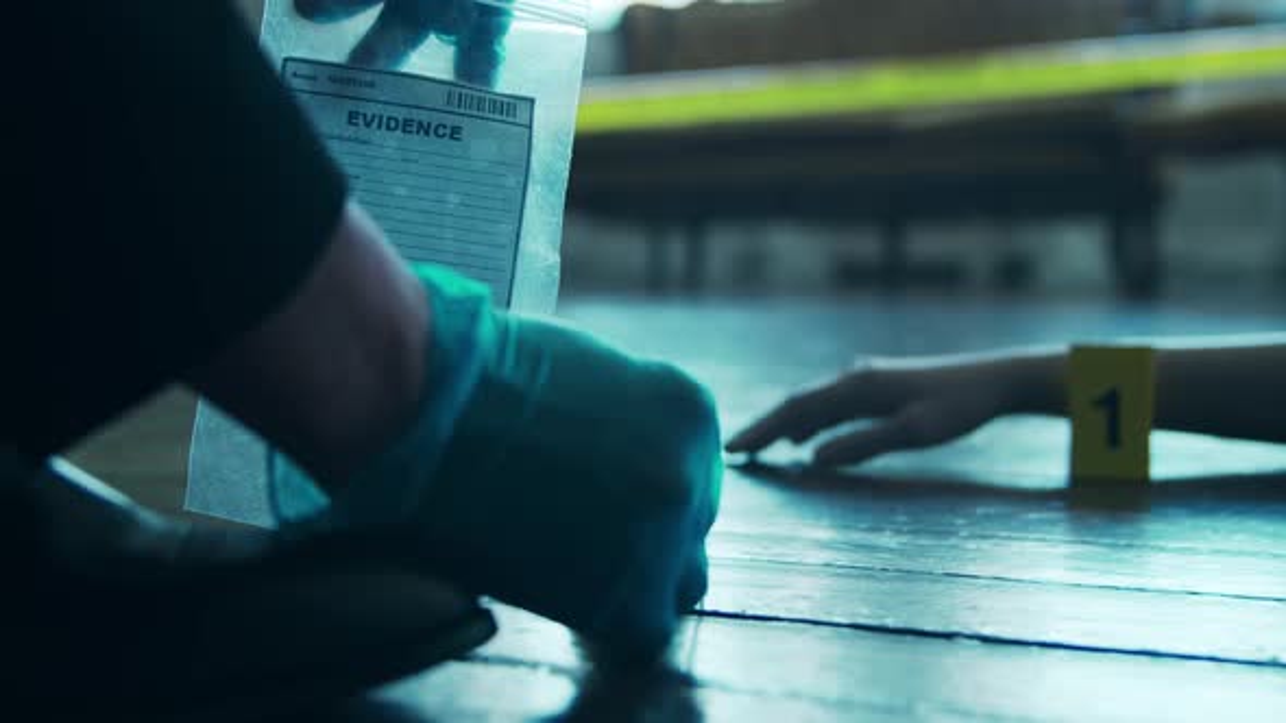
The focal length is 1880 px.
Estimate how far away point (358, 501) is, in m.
0.699
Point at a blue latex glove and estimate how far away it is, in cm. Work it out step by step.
Location: (541, 473)
Edges: (275, 460), (702, 534)
Size in the image = sqrt((702 - 275)^2 + (534 - 460)^2) = 433 px
Physical size: about 16.5 cm
Depth = focal length * physical size / size in the image = 1880 * 16.5 / 433 = 71.6 cm
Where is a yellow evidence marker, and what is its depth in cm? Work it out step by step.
Location: (1110, 412)
Edges: (1110, 347), (1112, 480)
Size in the image = sqrt((1112 - 1110)^2 + (480 - 347)^2) = 133 px
Physical size: about 8.2 cm
Depth = focal length * physical size / size in the image = 1880 * 8.2 / 133 = 115.9 cm
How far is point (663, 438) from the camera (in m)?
0.729
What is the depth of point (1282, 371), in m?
1.122
